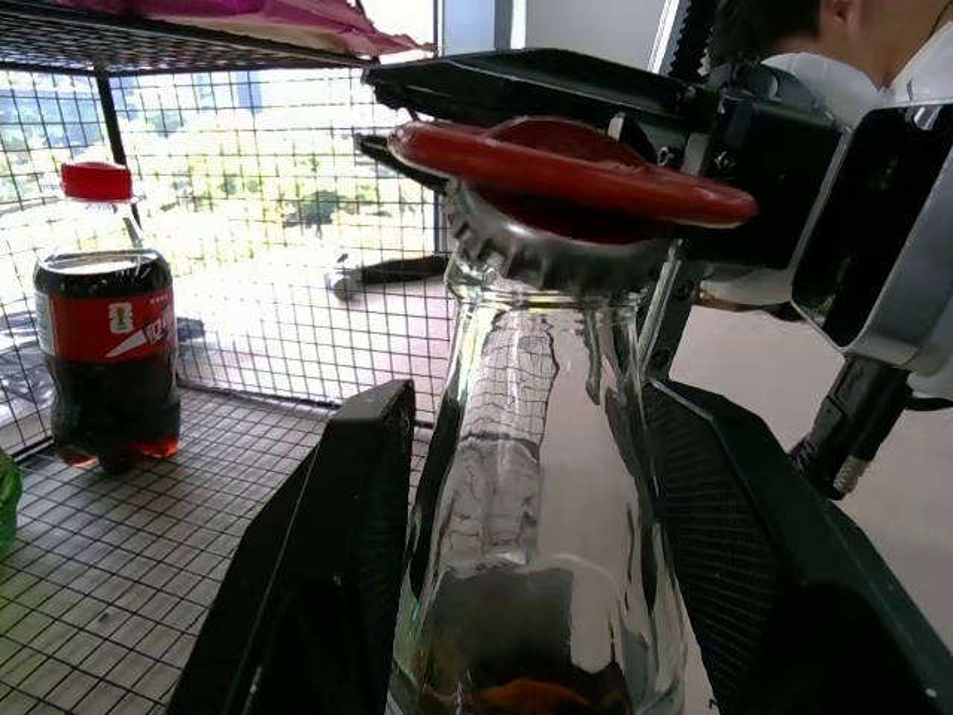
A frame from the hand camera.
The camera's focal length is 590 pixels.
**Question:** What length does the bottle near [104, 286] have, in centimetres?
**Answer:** Around 15.9 cm

